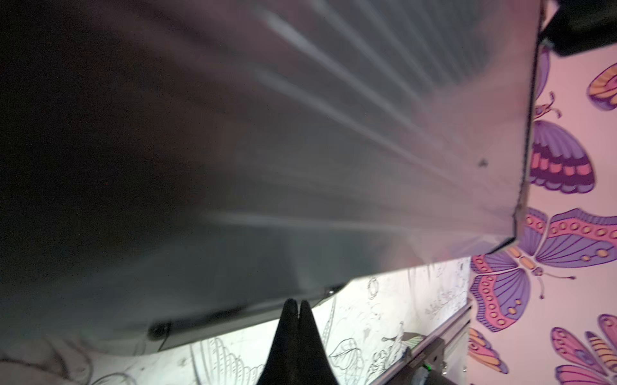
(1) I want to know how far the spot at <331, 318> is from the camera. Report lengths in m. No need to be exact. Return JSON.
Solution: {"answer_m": 0.18}
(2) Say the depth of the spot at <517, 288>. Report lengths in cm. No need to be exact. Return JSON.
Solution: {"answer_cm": 44}
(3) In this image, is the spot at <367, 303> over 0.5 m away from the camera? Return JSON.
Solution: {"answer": false}
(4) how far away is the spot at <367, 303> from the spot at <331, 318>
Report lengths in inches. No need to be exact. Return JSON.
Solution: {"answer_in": 2}
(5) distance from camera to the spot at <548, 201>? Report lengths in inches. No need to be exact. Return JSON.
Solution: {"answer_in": 16}
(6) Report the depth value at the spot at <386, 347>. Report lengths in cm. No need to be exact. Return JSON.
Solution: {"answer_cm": 25}
